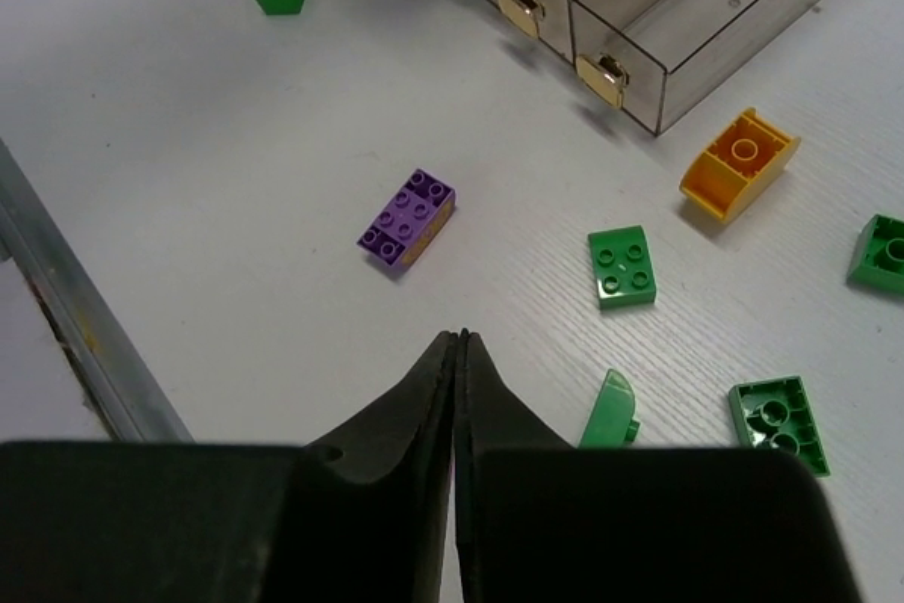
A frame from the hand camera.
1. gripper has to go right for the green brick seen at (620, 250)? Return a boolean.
True
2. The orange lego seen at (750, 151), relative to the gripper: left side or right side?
Right.
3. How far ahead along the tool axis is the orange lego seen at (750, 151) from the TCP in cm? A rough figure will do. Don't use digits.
Eighteen centimetres.
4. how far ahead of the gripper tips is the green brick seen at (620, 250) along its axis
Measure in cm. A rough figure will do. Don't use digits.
Fourteen centimetres.
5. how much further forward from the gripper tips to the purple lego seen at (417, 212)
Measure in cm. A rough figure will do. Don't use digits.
Eighteen centimetres.
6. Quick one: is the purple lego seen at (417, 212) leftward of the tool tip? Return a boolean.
True
